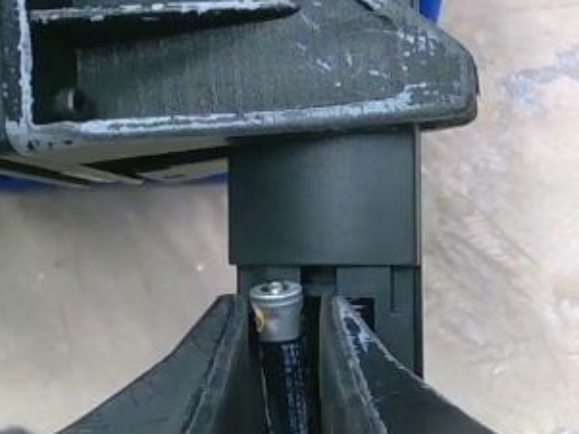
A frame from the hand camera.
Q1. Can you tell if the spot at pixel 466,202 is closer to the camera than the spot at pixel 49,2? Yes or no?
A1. No

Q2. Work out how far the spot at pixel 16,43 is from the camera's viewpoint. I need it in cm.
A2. Approximately 13.2 cm

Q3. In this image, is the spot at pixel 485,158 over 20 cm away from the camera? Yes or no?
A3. Yes

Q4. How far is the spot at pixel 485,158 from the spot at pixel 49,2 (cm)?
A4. Approximately 30.0 cm

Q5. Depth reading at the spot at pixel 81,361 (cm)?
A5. Approximately 35.9 cm

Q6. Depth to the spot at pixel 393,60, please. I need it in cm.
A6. Approximately 13.5 cm

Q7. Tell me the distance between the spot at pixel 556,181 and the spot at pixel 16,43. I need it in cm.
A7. Approximately 31.4 cm

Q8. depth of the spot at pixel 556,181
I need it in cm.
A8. Approximately 38.6 cm

